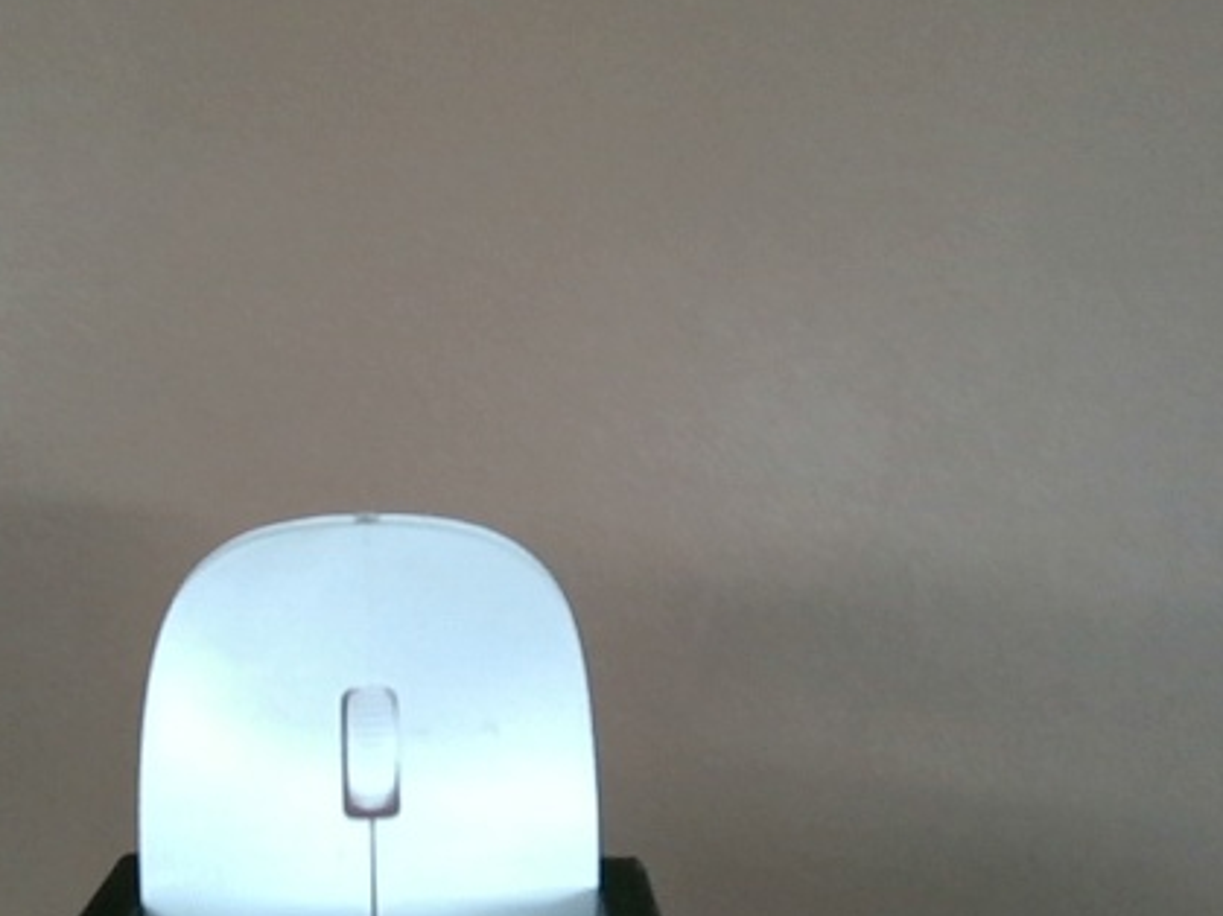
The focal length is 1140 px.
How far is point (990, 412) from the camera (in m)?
0.303
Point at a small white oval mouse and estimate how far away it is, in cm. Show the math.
Pixel: (366, 832)
Opposite edges: (141, 864), (596, 864)
Span in pixels = 596 − 141 = 455 px
True span ≈ 5.5 cm
Depth = focal length × true span / span in pixels = 1140 × 5.5 / 455 = 13.8 cm
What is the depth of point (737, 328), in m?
0.295
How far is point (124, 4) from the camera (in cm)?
27.4
